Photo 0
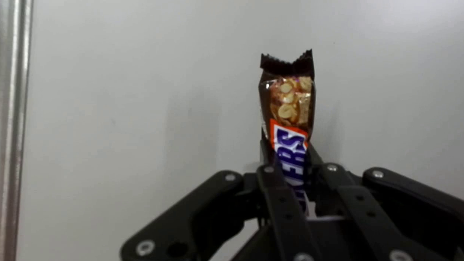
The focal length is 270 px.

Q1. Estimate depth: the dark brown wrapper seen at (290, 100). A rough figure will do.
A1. 148 mm

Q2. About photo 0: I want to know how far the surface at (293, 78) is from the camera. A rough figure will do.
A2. 148 mm

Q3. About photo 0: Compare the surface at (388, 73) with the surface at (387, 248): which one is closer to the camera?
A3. The surface at (387, 248)

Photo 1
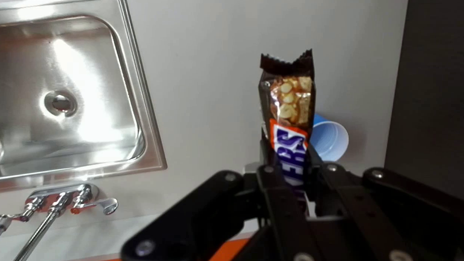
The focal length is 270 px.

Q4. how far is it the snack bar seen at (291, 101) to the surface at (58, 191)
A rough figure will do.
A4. 637 mm

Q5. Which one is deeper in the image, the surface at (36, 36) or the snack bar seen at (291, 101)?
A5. The surface at (36, 36)

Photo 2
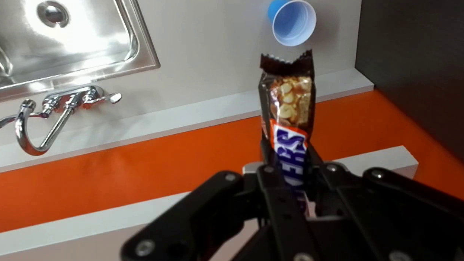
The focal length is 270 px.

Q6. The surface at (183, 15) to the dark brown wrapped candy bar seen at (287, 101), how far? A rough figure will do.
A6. 560 mm

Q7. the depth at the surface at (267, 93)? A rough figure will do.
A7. 152 mm

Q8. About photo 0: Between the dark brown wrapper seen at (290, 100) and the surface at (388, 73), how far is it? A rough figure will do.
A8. 129 mm

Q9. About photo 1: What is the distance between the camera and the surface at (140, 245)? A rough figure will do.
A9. 81 mm

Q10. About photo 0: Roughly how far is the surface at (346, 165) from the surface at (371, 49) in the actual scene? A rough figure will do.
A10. 100 mm

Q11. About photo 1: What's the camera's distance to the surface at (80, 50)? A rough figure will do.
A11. 584 mm

